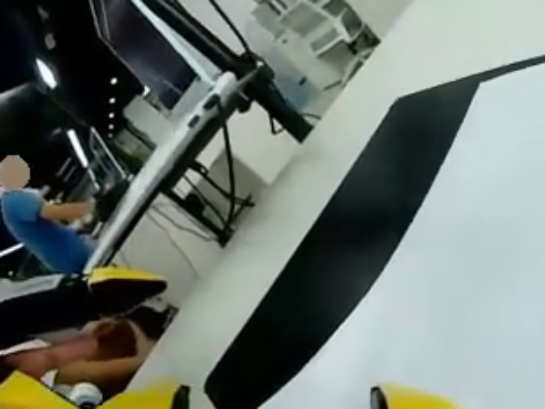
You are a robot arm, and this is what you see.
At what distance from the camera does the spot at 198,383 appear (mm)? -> About 272mm
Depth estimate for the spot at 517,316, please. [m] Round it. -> About 0.12m
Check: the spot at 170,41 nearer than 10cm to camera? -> No
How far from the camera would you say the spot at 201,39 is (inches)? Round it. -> About 20in
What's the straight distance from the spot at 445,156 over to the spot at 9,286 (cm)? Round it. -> About 30cm
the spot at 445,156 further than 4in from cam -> Yes
